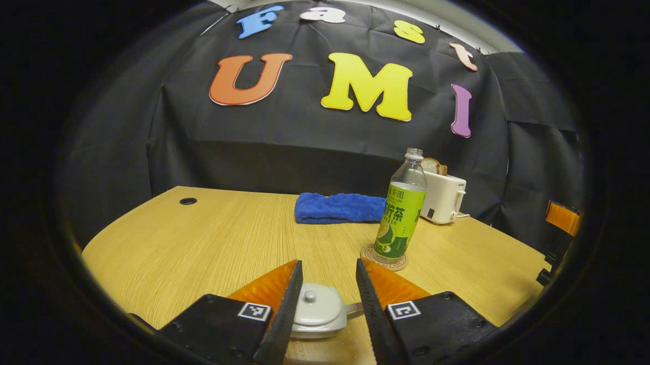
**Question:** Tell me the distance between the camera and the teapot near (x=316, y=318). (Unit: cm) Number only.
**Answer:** 8.4

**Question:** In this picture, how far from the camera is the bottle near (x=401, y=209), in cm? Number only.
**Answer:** 22.6

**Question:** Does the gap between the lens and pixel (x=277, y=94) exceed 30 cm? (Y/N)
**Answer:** Y

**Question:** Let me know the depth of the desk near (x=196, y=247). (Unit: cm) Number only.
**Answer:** 21.9

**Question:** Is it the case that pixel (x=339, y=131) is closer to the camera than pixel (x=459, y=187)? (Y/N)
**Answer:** N

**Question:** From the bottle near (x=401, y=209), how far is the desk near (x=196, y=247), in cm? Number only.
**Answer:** 33.6

